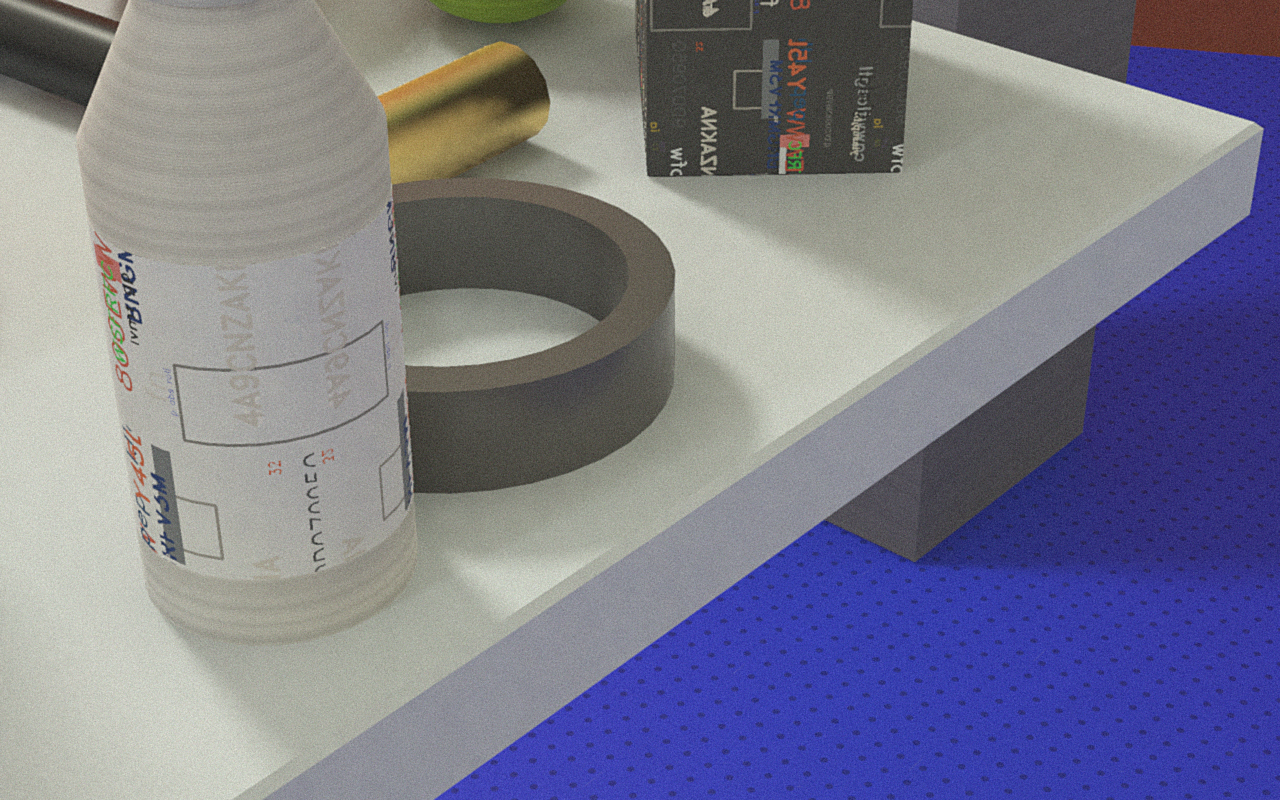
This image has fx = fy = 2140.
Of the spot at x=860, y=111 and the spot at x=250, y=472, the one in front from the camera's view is the spot at x=250, y=472.
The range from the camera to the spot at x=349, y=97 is 35.4 cm.
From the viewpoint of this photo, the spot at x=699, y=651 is 180.2 cm away.
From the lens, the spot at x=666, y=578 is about 43.0 cm away.
